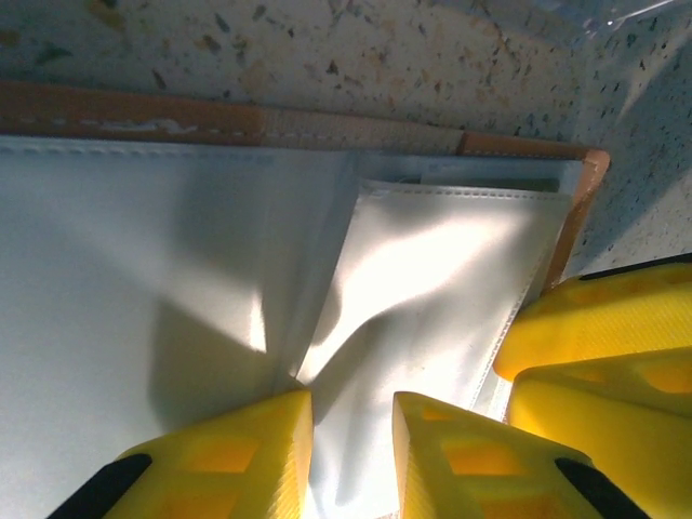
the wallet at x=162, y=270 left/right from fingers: 30 millimetres to the left.
